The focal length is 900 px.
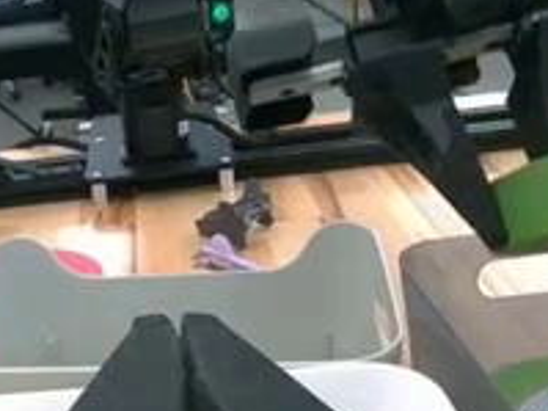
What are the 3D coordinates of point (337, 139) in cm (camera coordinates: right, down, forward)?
(5.1, -5.8, 81.1)

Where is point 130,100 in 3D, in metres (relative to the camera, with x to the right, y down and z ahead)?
(-0.121, -0.087, 0.738)

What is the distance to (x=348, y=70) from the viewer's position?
1.183ft

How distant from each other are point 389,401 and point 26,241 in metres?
0.217

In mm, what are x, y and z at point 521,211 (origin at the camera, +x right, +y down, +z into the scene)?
(81, 2, 321)

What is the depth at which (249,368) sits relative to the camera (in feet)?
0.294

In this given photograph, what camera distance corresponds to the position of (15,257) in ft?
1.453

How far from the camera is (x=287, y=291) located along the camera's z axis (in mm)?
461

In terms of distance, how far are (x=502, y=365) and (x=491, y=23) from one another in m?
0.154

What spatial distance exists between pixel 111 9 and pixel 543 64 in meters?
0.440

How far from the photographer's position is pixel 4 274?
438mm

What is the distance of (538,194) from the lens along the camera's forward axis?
0.315m

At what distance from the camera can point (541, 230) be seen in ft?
1.036

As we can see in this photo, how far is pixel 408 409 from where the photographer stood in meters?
0.308

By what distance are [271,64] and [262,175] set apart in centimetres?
42.4

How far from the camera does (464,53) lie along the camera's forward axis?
372mm
